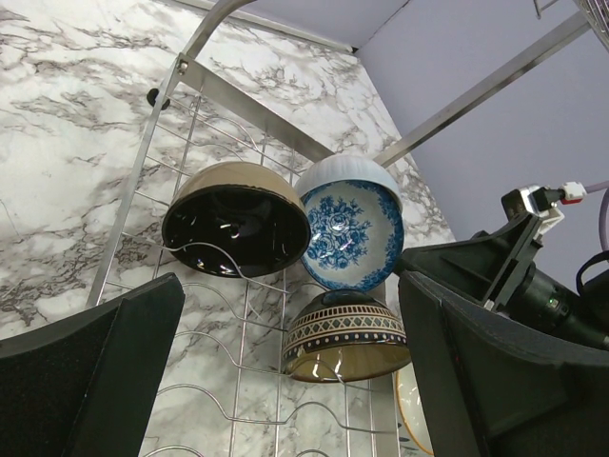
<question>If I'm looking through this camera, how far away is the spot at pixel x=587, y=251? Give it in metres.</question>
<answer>0.698 metres</answer>
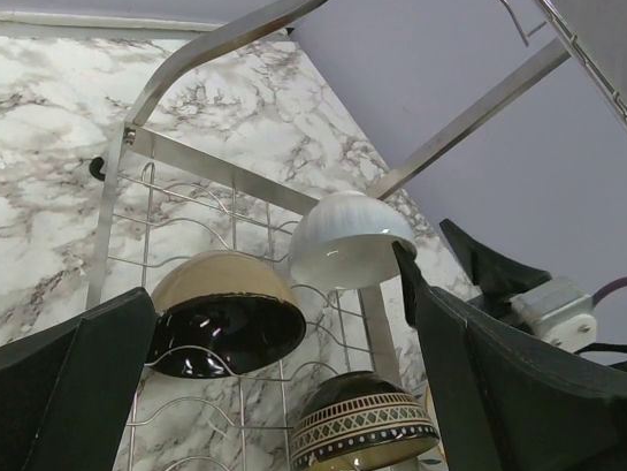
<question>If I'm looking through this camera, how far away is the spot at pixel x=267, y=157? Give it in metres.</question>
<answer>0.590 metres</answer>
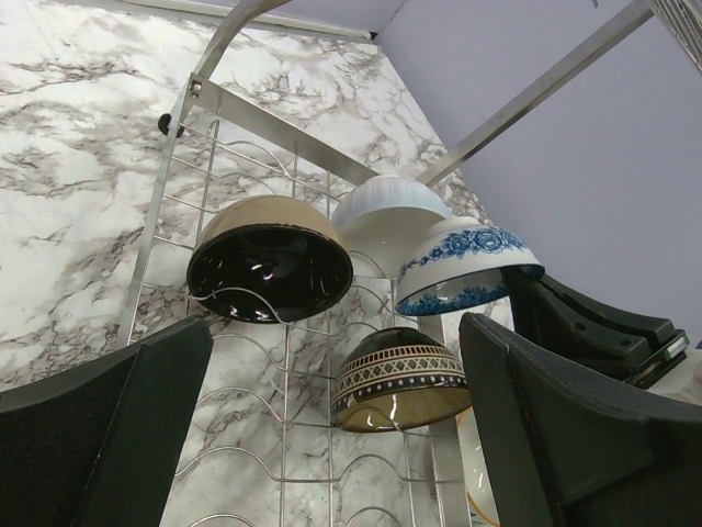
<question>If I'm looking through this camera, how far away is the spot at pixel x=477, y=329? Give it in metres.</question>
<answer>0.131 metres</answer>
